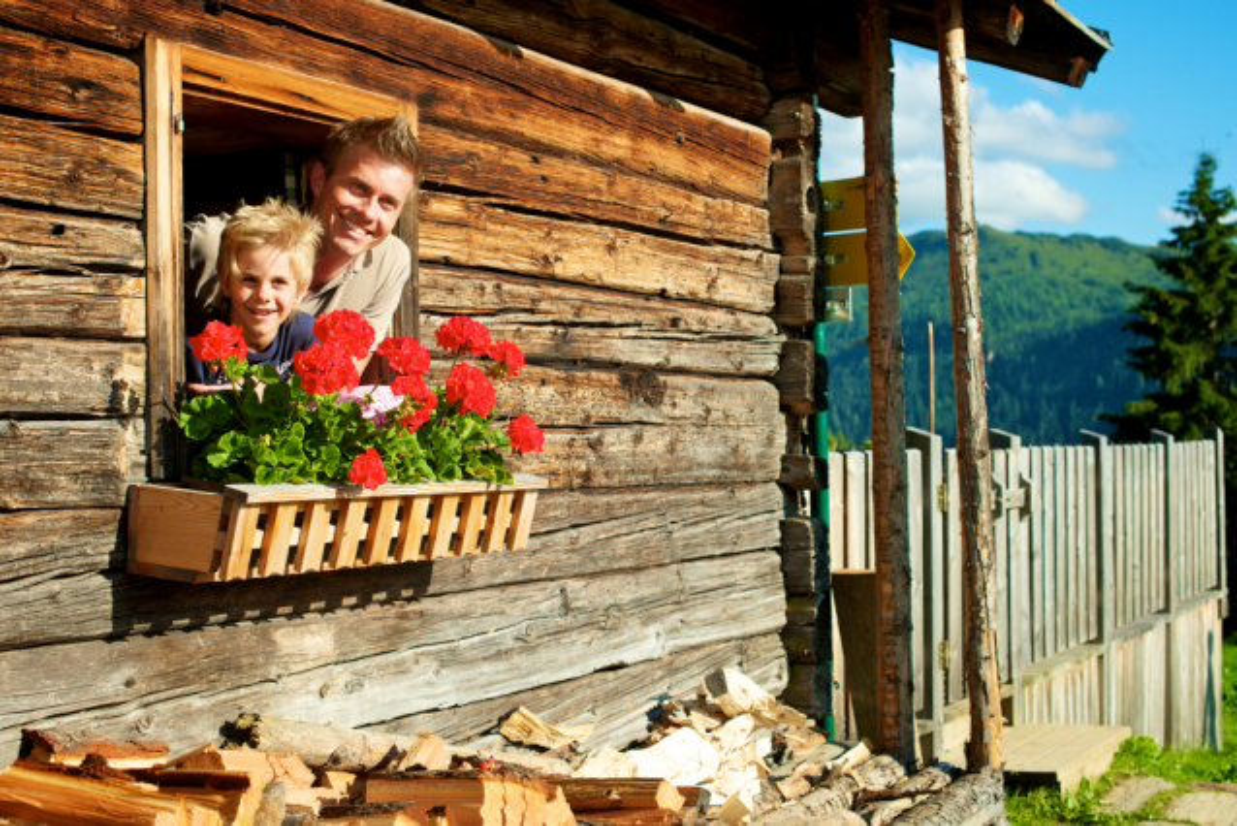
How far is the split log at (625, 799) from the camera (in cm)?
337.3
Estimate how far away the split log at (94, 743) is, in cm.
267.4
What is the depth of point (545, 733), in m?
3.889
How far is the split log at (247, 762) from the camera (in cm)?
288.5
